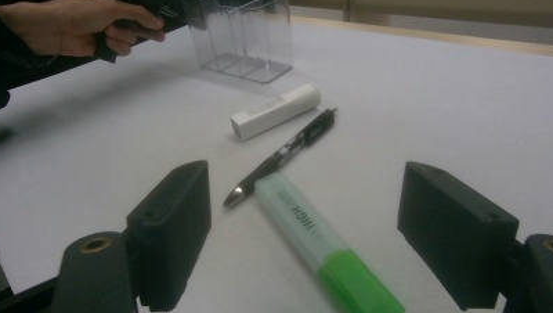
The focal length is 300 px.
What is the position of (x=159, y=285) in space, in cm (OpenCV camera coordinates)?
(-2.7, 3.0, 6.8)

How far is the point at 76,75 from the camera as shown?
455 millimetres

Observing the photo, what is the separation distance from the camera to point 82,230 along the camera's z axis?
215 mm

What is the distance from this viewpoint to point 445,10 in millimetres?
1384

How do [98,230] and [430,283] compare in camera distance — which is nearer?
[430,283]

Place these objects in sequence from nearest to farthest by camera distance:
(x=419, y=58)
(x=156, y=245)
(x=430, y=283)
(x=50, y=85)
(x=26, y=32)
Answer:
(x=156, y=245)
(x=430, y=283)
(x=26, y=32)
(x=419, y=58)
(x=50, y=85)

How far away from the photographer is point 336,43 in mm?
444

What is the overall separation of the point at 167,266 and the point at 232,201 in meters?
0.148

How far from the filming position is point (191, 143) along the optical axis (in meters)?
0.287

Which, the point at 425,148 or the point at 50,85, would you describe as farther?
the point at 50,85

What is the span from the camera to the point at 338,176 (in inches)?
9.07

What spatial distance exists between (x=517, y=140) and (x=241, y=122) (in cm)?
22.8

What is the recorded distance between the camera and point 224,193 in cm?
23.0

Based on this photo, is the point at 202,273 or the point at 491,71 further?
the point at 491,71

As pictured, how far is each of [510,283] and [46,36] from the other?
0.415 meters

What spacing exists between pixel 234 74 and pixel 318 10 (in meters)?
1.554

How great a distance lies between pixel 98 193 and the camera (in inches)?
9.66

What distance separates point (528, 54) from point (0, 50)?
0.574 meters

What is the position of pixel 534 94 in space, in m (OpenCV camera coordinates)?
(0.247, -0.059, 0.286)

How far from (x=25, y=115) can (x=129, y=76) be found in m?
0.132

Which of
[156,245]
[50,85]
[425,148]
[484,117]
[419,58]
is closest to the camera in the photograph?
[156,245]

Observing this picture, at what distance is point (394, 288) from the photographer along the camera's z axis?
159mm

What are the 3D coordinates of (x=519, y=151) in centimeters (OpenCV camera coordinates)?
(18.7, -0.4, 22.9)
